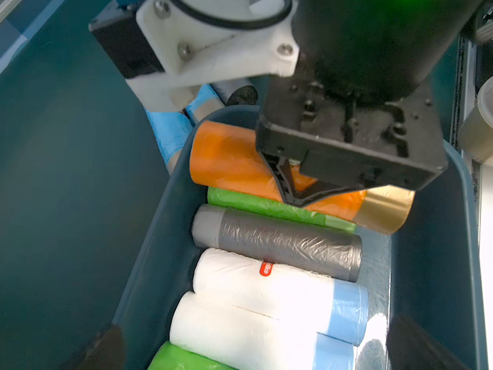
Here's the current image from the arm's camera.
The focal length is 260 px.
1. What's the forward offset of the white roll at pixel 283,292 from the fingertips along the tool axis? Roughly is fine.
9 centimetres.
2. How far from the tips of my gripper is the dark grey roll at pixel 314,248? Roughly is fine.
14 centimetres.
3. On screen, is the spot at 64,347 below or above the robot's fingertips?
Below.
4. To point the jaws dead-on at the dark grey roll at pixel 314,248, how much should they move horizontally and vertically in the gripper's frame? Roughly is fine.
6 centimetres to the right, 7 centimetres down.
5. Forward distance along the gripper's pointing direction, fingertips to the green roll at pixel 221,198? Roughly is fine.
16 centimetres.
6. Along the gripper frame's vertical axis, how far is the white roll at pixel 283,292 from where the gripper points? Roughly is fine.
9 centimetres down.
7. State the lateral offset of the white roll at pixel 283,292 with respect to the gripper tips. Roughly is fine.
3 centimetres to the right.
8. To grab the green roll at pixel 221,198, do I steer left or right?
Left.
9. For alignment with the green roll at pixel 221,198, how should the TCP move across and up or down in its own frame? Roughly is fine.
3 centimetres to the left, 5 centimetres down.
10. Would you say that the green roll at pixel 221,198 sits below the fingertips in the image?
No.
